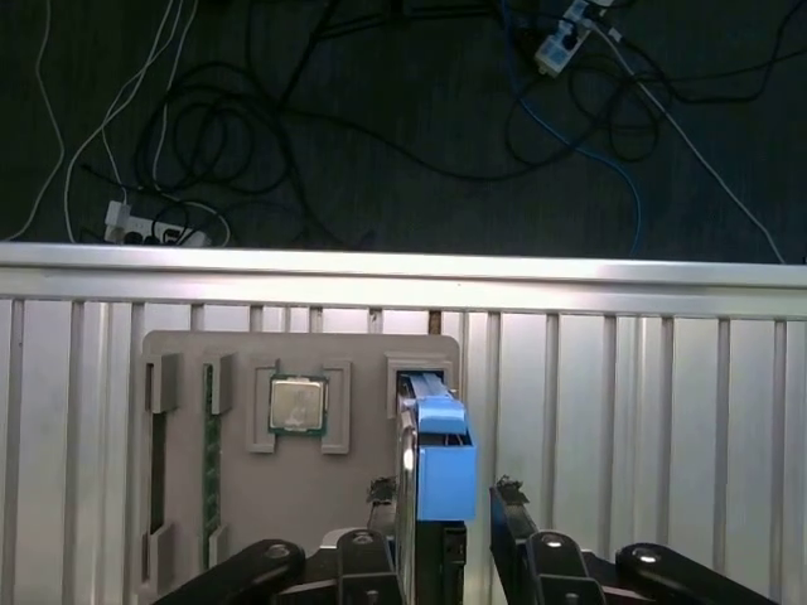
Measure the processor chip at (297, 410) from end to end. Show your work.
Real size ~ 3.6 cm
Edges: (296, 434), (299, 377)
Apparent size = sqrt((299 - 296)**2 + (434 - 377)**2) = 57 px
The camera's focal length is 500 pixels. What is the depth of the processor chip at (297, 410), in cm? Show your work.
Distance from the camera = focal length * real size / apparent size = 500 * 3.6 / 57 = 31.6 cm
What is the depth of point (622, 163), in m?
1.161
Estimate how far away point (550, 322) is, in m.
0.337
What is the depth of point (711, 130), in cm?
116.5
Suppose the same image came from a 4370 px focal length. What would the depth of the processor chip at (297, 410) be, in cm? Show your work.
Distance from the camera = focal length * real size / apparent size = 4370 * 3.6 / 57 = 276.0 cm
